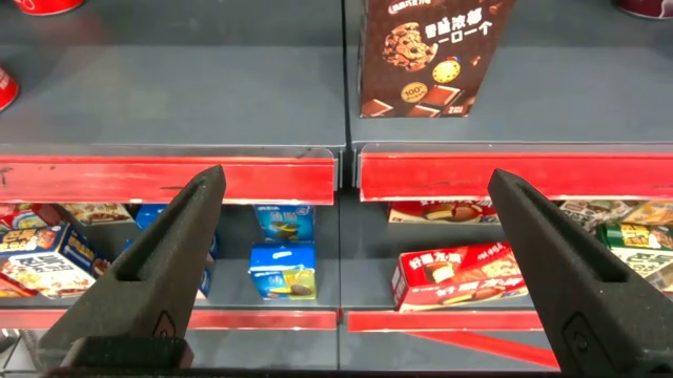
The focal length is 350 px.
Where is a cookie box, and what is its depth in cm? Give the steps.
Pixel: (431, 53)
Edge pixels: (360, 58), (490, 58)
Size in the image = 490 - 360 = 130 px
True size ≈ 9.2 cm
Depth = focal length * true size / size in the image = 350 * 9.2 / 130 = 24.8 cm
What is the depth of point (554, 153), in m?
0.263
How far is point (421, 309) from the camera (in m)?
0.569
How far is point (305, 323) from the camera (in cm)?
59.7
